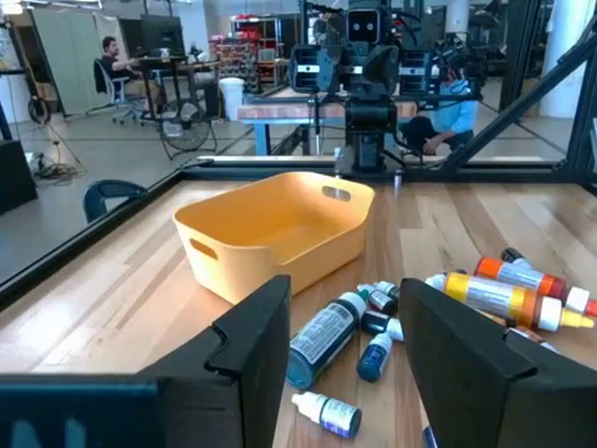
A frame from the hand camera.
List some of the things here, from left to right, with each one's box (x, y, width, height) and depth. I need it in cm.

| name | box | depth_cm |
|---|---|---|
| black office chair | [83, 179, 65, 44] | 65.7 |
| computer monitor | [119, 19, 28, 38] | 386.5 |
| computer monitor | [142, 15, 43, 42] | 395.0 |
| yellow plastic bin | [174, 173, 200, 131] | 57.6 |
| small blue bottle | [286, 292, 82, 98] | 31.3 |
| small blue bottle | [291, 392, 71, 46] | 26.3 |
| small blue bottle | [357, 332, 36, 50] | 30.6 |
| small blue bottle | [361, 311, 43, 31] | 35.8 |
| orange glue bottle | [425, 273, 170, 58] | 34.9 |

